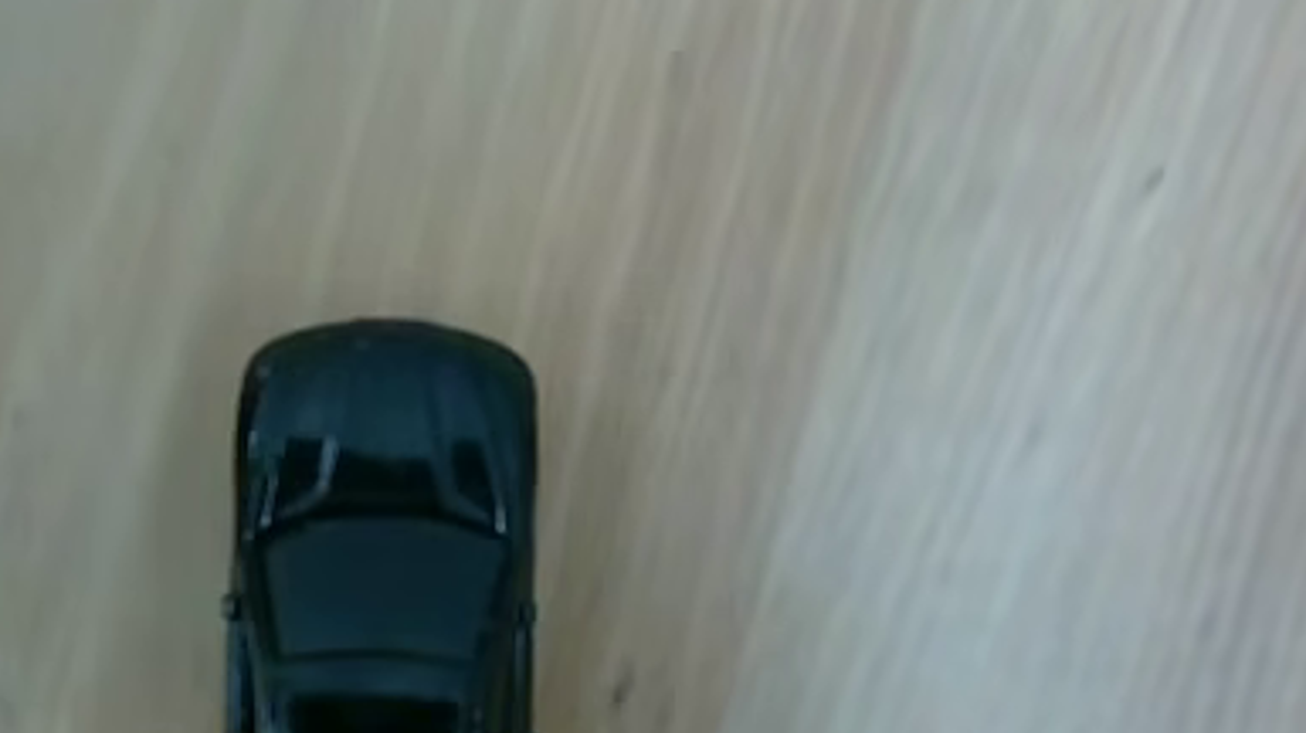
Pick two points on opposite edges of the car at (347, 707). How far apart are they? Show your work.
Actual span ≈ 2.6 cm
Opposite edges: (229, 705), (531, 712)
Apparent span = √((531 − 229)² + (712 − 705)²) = 302 px
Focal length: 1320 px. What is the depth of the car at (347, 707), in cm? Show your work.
Depth = focal length × actual span ÷ apparent span = 1320 × 2.6 ÷ 302 = 11.4 cm
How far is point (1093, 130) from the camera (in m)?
0.14
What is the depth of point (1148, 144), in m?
0.14
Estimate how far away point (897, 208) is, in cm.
14.0
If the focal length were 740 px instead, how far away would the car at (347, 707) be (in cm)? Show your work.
Depth = focal length × actual span ÷ apparent span = 740 × 2.6 ÷ 302 = 6.4 cm
